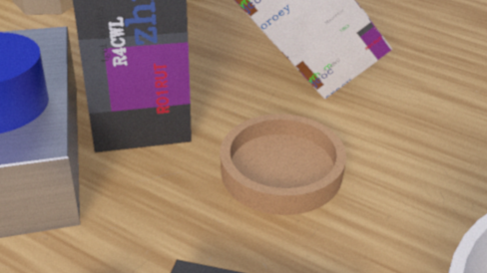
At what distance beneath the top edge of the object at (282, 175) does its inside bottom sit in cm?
0.9
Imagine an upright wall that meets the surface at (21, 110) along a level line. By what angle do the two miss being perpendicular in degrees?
90
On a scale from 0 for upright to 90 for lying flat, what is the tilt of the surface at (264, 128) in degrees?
2
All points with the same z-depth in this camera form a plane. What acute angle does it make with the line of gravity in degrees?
38
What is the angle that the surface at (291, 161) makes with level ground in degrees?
0
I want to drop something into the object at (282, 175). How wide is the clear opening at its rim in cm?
4.9
